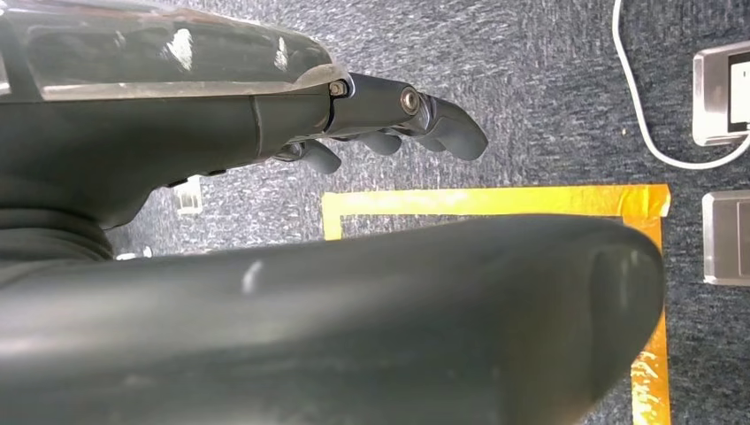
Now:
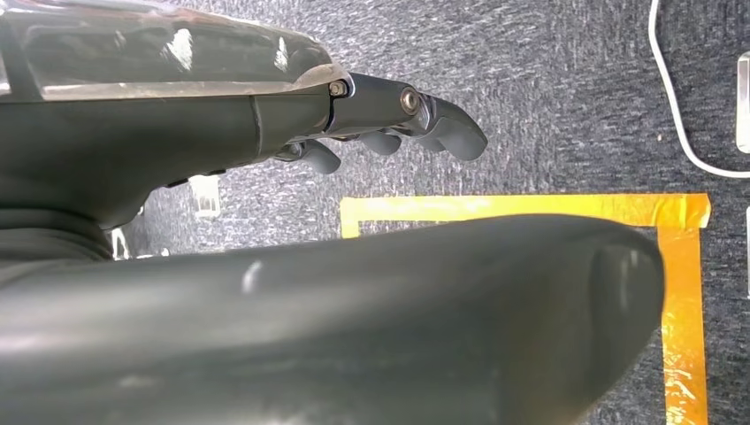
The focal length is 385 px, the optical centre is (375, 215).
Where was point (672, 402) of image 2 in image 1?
[637, 381]
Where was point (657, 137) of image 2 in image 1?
[622, 131]
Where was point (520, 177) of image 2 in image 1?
[495, 170]
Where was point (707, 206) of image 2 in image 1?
[668, 196]
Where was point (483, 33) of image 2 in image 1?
[458, 30]
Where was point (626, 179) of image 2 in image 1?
[594, 171]
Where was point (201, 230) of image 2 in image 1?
[183, 227]
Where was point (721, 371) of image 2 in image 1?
[680, 351]
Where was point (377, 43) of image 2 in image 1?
[355, 40]
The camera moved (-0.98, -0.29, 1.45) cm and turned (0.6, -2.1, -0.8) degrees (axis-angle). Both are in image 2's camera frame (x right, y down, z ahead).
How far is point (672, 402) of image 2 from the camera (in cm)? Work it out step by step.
Match in image 1: (637, 381)
Lens distortion: small
Corrected for the turn = (637, 381) rotated by (-0.6, 2.1, 0.8) degrees = (657, 394)
Shift in x = 657 - 672 = -15 px
Pixels from centre = 657 - 375 = 282 px
Depth = (focal length * move right - pixels from centre * move ahead) / shift = (385 * (-0.98) - 282 * 1.45) / (-15) = (-377.3 - 408.9) / (-15) = -786.2 / (-15) = 52.4 cm
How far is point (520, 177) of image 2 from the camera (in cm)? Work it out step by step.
Match in image 1: (495, 170)
Lens distortion: small
Corrected for the turn = (495, 170) rotated by (-0.6, 2.1, 0.8) degrees = (511, 175)
Shift in x = 511 - 520 = -9 px, too small to triangulate
Depth by eye: about 59.4 cm
